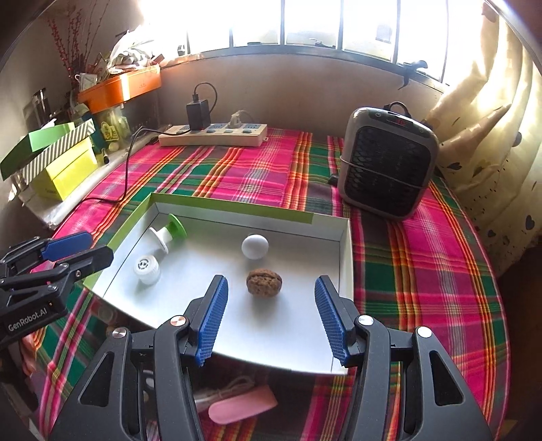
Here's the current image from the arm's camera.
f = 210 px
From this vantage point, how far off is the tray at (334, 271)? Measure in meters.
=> About 0.194 meters from the camera.
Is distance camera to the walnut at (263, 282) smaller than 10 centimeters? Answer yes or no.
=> No
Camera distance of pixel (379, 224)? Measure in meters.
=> Looks like 0.242 meters.
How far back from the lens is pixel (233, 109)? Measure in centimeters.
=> The camera is 49.4 centimeters from pixel (233, 109).
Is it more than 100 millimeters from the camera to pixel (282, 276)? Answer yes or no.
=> Yes
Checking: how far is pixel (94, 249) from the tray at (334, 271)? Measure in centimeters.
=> It comes to 21.1 centimeters.
